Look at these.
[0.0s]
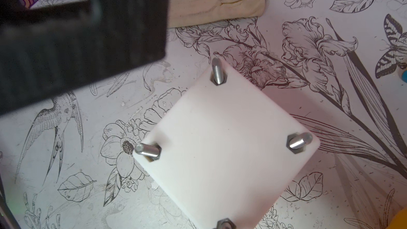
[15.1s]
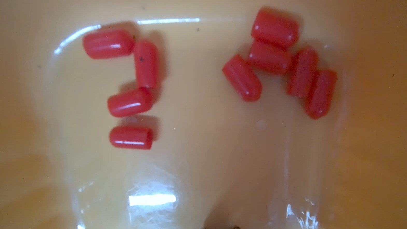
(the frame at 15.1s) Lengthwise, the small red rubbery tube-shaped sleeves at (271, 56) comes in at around 1.7 centimeters.
